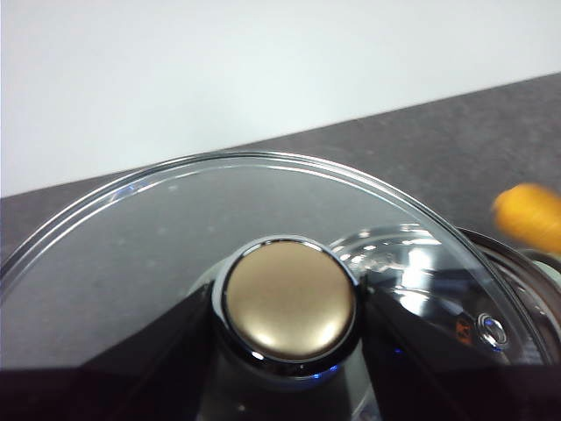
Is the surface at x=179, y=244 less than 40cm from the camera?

Yep

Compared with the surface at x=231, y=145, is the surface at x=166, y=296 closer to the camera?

Yep

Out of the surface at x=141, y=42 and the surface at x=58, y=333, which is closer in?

It's the surface at x=58, y=333.

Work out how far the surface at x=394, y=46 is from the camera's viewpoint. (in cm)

Estimated at 81.0cm.

